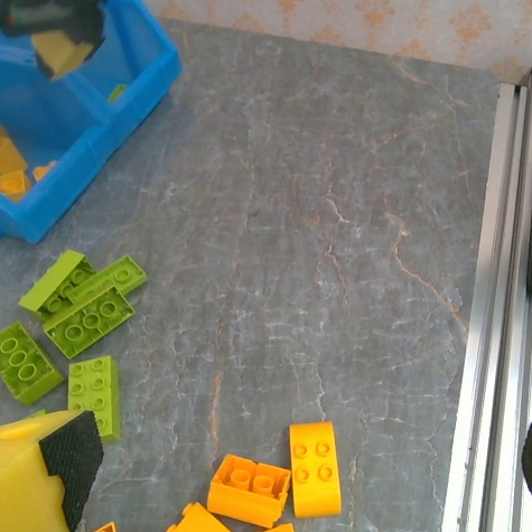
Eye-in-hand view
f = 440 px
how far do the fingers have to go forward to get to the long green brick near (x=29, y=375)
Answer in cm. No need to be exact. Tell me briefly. Something like 20 centimetres.
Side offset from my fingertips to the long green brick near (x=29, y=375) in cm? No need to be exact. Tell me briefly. 23 centimetres left, approximately.
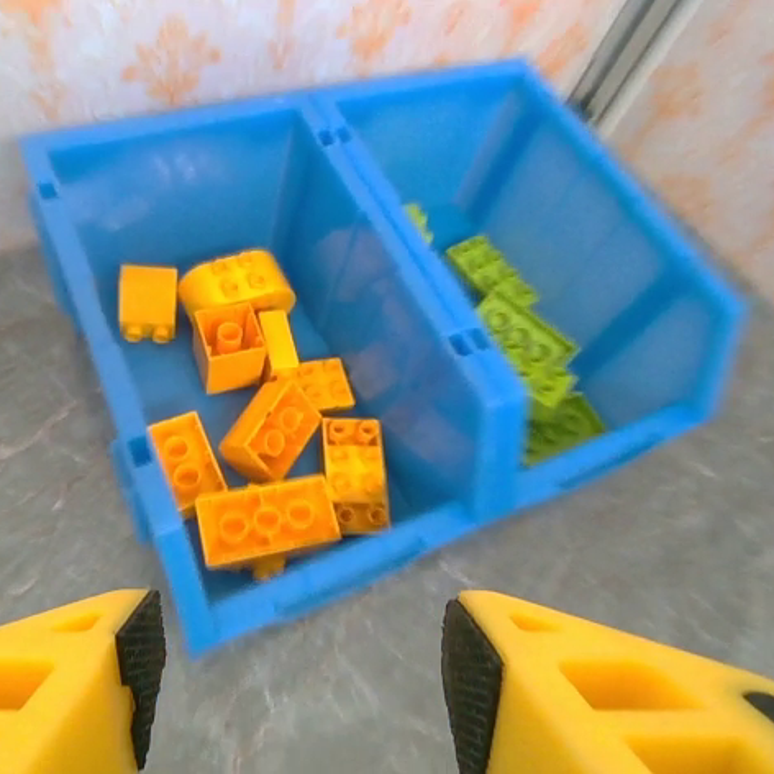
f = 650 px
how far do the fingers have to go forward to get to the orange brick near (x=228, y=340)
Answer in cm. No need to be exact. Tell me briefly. Something like 26 centimetres.
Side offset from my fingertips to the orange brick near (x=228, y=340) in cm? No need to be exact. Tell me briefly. 4 centimetres left, approximately.
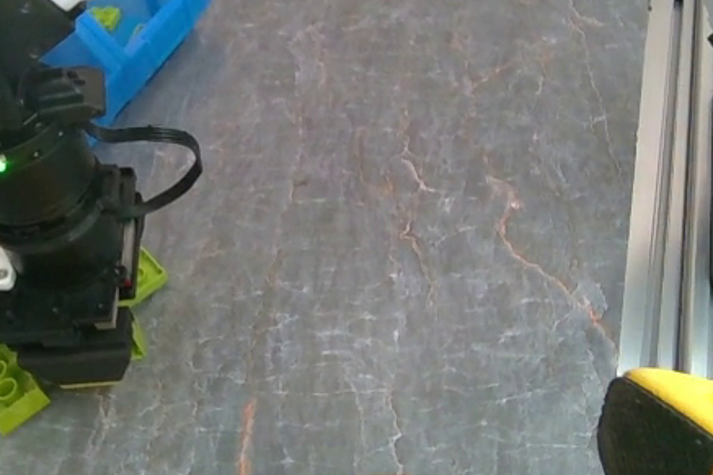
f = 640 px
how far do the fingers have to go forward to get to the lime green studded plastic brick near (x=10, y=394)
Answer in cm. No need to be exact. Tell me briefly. Something like 21 centimetres.
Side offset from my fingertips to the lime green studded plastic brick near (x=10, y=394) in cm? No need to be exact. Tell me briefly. 17 centimetres left, approximately.
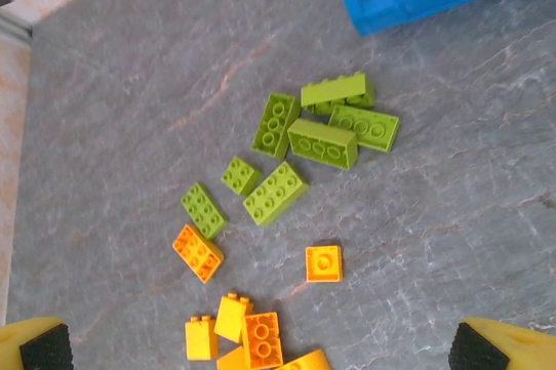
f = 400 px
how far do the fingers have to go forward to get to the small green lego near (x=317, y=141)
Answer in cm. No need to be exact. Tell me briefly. Something like 29 centimetres.
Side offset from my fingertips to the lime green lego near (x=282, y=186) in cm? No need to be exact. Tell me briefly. 2 centimetres right, approximately.
